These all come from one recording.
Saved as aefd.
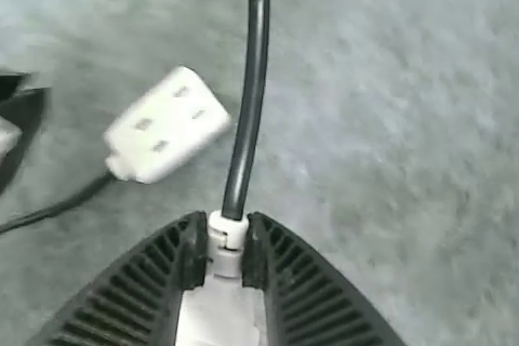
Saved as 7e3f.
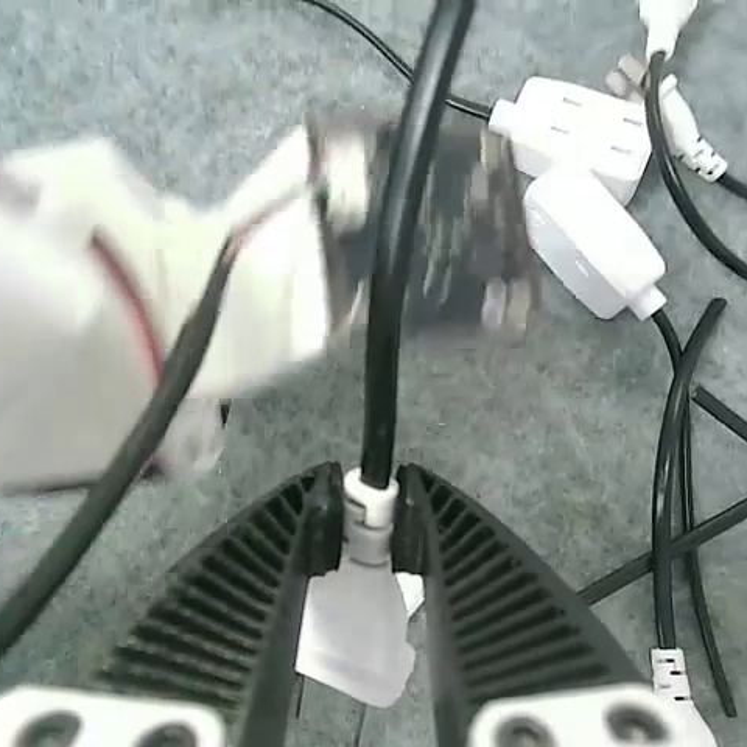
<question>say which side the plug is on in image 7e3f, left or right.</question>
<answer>right</answer>
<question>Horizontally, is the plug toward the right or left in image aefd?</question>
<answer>left</answer>
